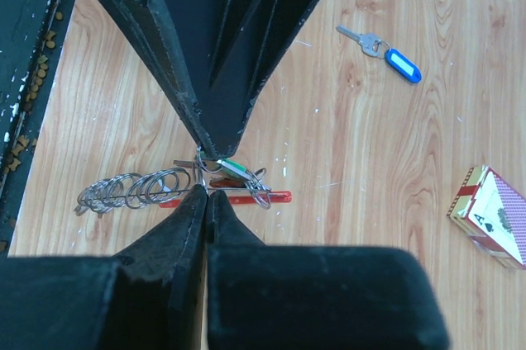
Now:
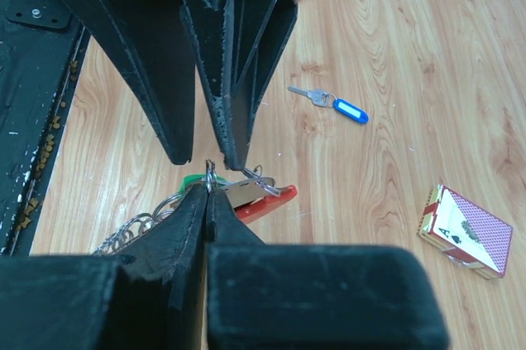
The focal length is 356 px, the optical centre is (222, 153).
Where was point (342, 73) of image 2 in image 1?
[401, 15]
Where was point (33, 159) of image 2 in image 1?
[22, 88]
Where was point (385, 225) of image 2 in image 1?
[417, 203]
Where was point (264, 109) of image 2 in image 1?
[306, 50]
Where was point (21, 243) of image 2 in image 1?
[10, 189]
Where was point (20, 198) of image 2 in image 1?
[7, 137]
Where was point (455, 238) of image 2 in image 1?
[488, 226]
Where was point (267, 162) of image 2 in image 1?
[302, 118]
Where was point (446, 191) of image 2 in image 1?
[490, 174]
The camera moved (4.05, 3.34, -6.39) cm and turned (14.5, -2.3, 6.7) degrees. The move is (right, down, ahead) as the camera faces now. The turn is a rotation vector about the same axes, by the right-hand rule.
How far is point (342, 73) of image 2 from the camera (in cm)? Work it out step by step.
Match in image 1: (401, 15)
Lens distortion: small
Without the rotation = (401, 15) rotated by (-14.5, 2.3, -6.7) degrees = (395, 90)
Parallax in x = 395 - 342 = 53 px
Pixels from centre = 395 - 222 = 173 px
Depth = (focal length * move right - pixels from centre * move ahead) / parallax = (356 * 4.05 - 173 * (-6.39)) / 53 = (1441.8 - (-1105.47)) / 53 = 2547.27 / 53 = 48.1 cm
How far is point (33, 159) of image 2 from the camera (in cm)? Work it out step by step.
Match in image 1: (22, 88)
Lens distortion: small
Without the rotation = (22, 88) rotated by (-14.5, 2.3, -6.7) degrees = (41, 201)
Parallax in y = 201 - 159 = 42 px
Pixels from centre = 201 - 153 = 48 px
Depth = (focal length * move down - pixels from centre * move ahead) / parallax = (356 * 3.34 - 48 * (-6.39)) / 42 = (1189.04 - (-306.72)) / 42 = 1495.76 / 42 = 35.6 cm
